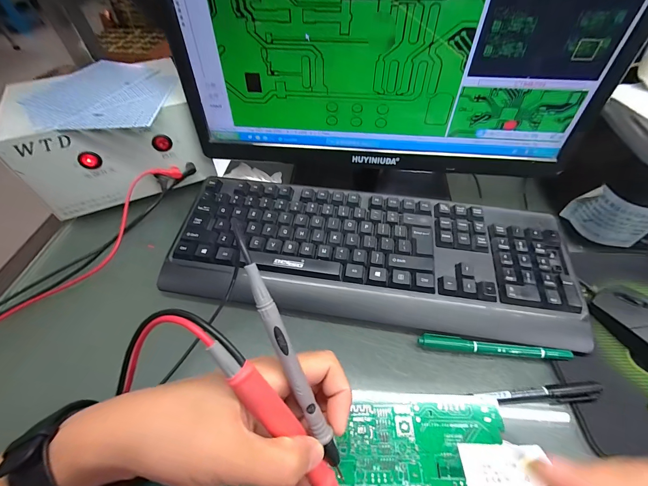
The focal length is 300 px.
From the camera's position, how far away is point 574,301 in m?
0.291

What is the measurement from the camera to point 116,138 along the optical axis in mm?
349

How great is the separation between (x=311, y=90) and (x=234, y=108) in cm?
9.4

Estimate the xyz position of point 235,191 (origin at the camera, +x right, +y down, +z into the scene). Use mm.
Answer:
(-112, -65, 376)

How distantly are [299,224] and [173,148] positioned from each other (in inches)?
7.89

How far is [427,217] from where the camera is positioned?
350 millimetres

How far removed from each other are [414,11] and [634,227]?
13.02 inches

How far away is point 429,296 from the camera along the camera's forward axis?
0.302 metres

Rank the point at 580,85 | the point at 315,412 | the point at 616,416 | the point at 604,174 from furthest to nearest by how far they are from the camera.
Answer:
1. the point at 604,174
2. the point at 580,85
3. the point at 616,416
4. the point at 315,412

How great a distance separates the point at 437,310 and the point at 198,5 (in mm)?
373

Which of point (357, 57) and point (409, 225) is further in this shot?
point (409, 225)

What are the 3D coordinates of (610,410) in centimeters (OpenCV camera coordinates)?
(24.6, 14.4, 25.5)

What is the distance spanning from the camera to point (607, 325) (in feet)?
0.970

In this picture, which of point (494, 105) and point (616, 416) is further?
point (494, 105)

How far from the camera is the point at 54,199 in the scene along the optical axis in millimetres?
374

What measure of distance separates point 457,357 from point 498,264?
10.8 cm

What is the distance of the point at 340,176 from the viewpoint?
57.1cm

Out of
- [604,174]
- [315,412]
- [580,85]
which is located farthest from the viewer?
[604,174]

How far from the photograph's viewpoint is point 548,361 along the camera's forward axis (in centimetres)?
28.5

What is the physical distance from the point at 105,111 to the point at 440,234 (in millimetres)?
406

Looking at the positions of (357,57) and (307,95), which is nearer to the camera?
(357,57)

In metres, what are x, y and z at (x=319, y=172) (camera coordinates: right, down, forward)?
(-0.009, -0.135, 0.570)

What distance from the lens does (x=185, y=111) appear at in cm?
36.0
